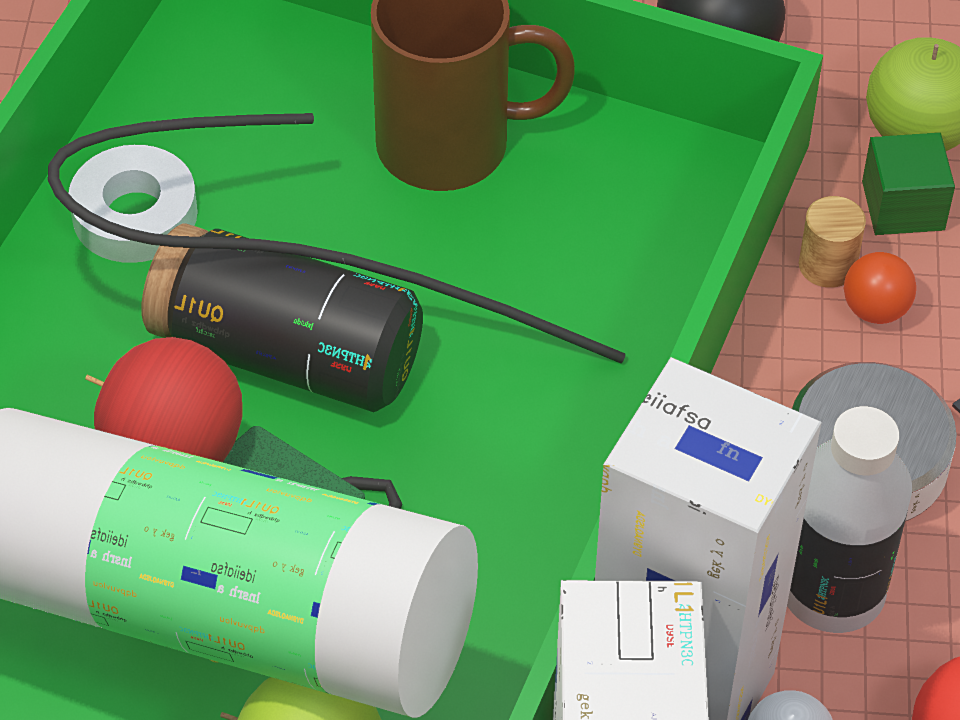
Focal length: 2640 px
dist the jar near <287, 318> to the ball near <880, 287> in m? 0.32
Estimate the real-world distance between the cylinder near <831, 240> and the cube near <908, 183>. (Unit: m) 0.06
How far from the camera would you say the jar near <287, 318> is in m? 1.35
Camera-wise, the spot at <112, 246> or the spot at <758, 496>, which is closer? spot at <758, 496>
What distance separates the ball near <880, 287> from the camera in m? 1.40
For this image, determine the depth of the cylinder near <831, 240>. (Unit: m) 1.41
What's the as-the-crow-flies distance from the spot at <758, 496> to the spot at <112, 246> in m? 0.48
